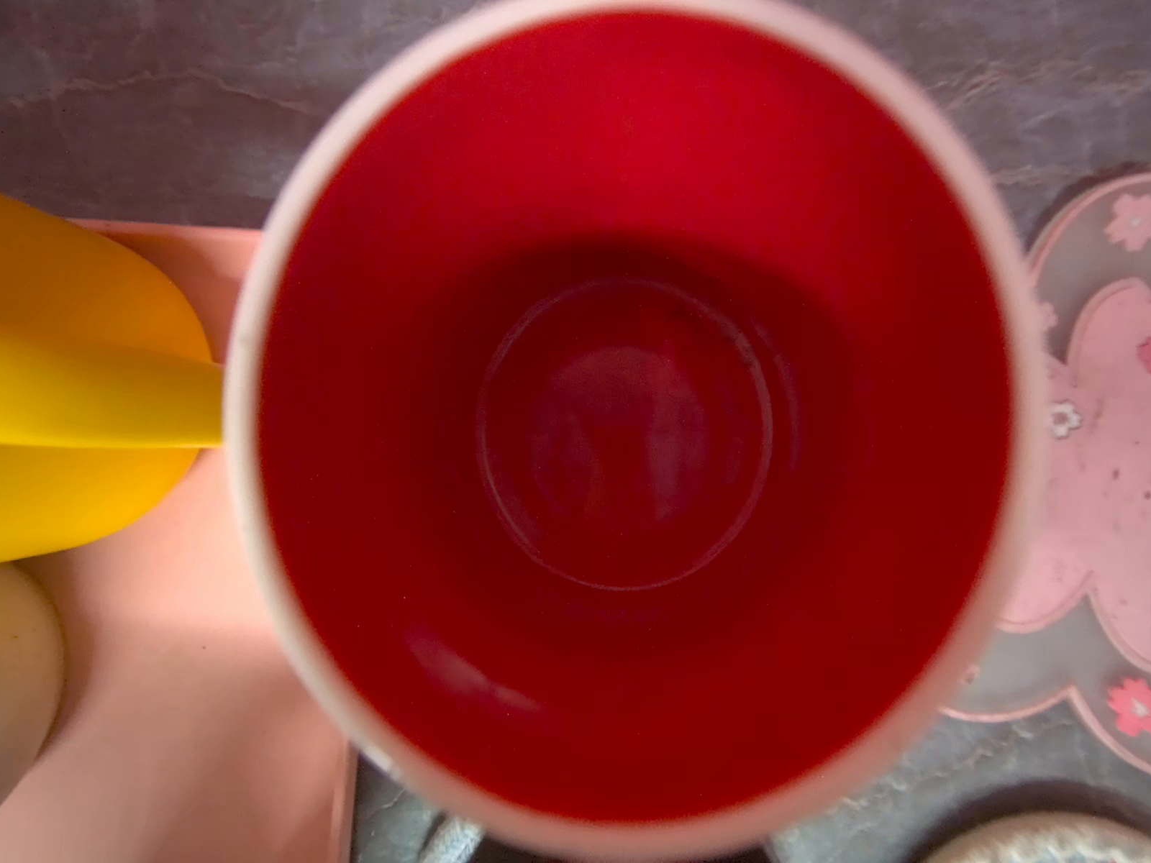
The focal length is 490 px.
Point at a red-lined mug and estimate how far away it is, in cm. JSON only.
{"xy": [634, 393], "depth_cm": 12.5}
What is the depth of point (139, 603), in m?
0.14
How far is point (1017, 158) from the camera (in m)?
0.14
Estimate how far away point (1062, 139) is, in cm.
14.3
